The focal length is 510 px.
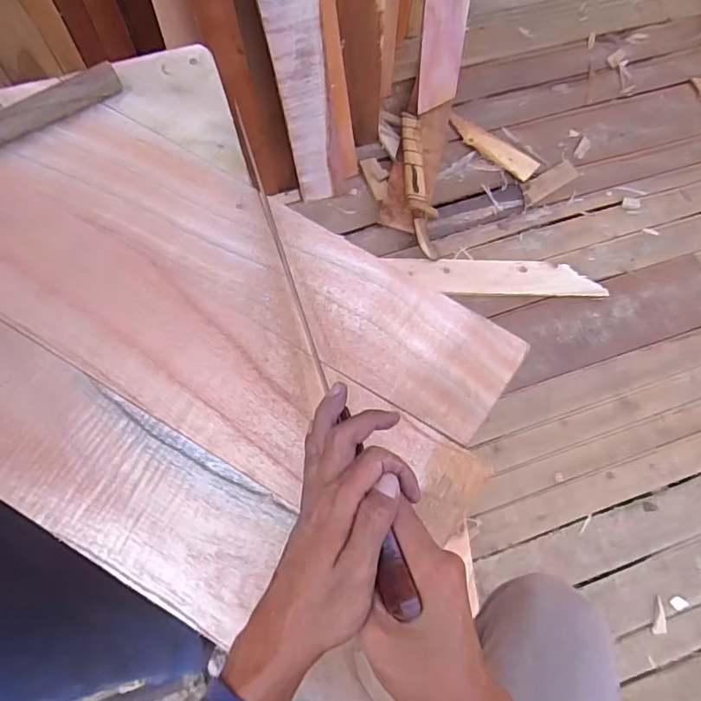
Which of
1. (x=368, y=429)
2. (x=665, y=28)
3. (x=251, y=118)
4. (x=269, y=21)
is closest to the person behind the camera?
(x=368, y=429)

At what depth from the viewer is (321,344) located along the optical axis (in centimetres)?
47.1

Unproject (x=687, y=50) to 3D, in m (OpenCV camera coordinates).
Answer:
(1.168, -1.039, 1.773)

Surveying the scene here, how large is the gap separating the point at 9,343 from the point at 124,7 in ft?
3.802

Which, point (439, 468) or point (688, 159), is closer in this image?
point (439, 468)

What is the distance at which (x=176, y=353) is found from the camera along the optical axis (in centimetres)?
46.2

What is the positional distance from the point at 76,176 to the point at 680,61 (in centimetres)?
203.7

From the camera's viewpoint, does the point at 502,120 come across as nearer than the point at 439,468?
No

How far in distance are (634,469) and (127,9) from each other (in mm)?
1652

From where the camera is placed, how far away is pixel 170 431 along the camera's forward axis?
0.441 meters

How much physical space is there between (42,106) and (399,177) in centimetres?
102.6

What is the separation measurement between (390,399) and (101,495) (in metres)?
0.256

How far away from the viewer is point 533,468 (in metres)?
1.225

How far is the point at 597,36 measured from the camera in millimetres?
1712

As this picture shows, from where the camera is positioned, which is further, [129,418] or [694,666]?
[694,666]

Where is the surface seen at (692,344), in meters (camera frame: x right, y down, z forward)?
(0.904, -0.017, 1.352)

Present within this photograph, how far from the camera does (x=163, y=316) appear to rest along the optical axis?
0.470m

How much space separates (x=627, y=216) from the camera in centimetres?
147.5

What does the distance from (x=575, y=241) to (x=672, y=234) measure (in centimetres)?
32.7

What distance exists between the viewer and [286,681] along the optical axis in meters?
0.274

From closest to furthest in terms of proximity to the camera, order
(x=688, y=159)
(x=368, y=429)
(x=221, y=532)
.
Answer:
1. (x=368, y=429)
2. (x=221, y=532)
3. (x=688, y=159)

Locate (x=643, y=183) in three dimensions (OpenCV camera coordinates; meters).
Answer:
(0.857, -0.487, 1.497)

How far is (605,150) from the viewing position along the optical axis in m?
1.528
